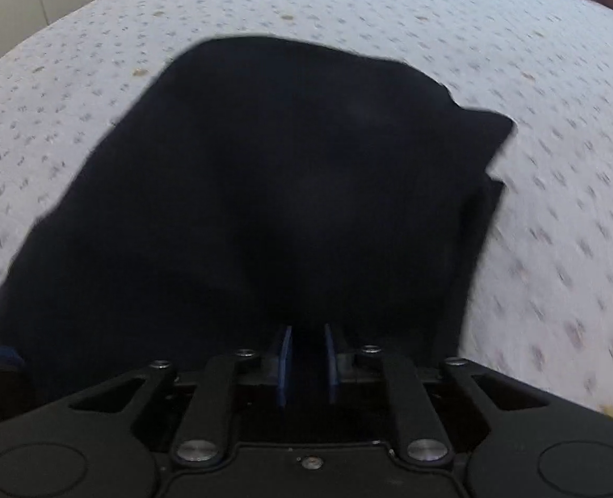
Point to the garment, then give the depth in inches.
(283, 201), 5.7 inches
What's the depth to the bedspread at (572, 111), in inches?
13.6 inches
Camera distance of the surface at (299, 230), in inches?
5.5 inches
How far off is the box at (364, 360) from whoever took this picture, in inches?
not visible
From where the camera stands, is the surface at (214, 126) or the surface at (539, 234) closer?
the surface at (214, 126)
